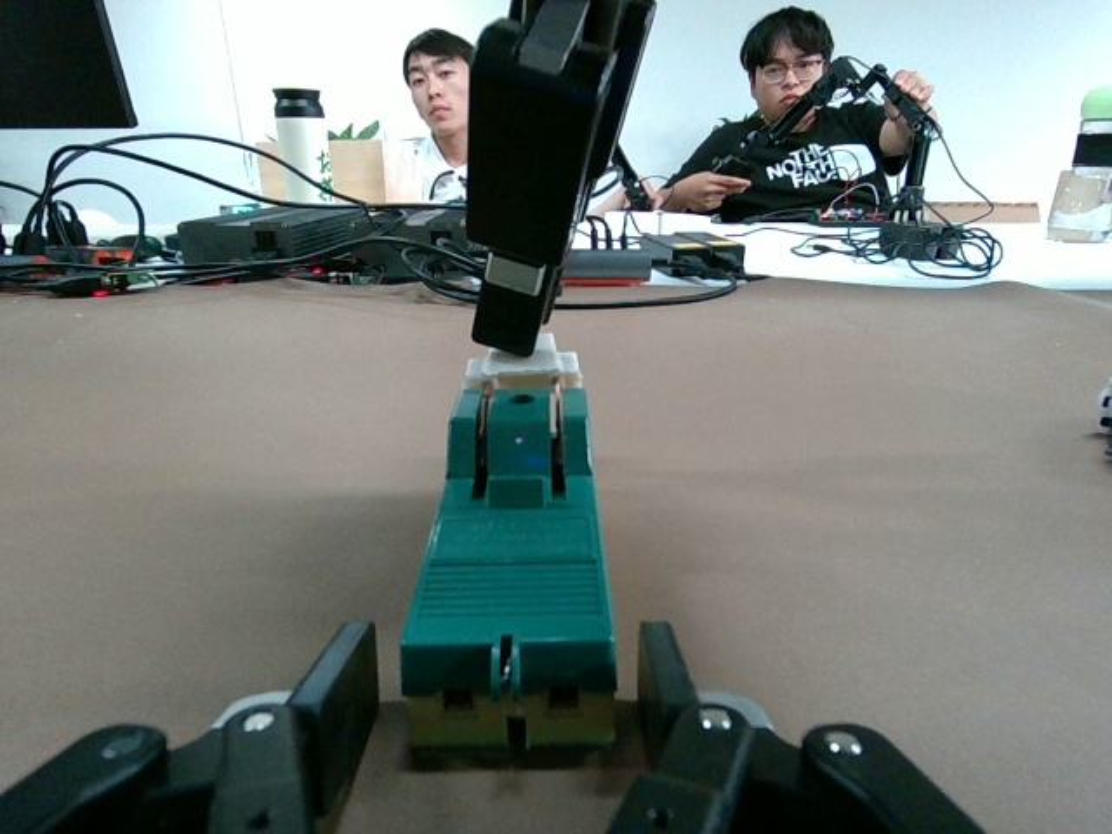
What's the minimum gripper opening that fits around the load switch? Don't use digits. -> Four centimetres
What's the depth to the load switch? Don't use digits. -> Fifteen centimetres
